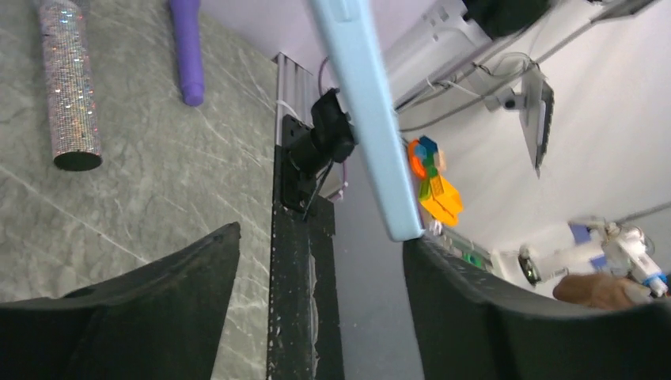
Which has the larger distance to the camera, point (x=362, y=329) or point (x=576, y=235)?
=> The farther one is point (x=576, y=235).
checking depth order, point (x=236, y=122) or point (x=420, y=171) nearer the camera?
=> Looks like point (x=236, y=122).
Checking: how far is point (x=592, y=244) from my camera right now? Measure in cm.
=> It's about 91.6 cm away.
